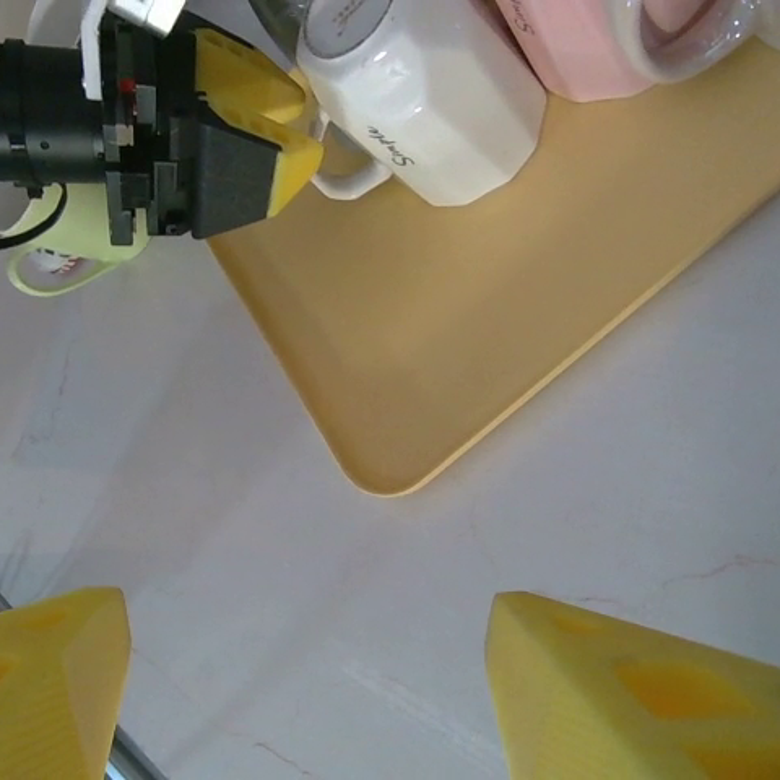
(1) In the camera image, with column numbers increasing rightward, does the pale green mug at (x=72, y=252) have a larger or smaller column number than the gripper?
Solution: smaller
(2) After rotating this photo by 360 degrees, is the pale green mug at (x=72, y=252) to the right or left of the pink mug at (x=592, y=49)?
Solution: left
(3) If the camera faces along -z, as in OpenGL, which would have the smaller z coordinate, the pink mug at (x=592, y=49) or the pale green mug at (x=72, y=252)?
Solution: the pale green mug
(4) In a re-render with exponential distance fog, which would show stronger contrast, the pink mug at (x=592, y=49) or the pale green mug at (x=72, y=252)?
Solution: the pink mug
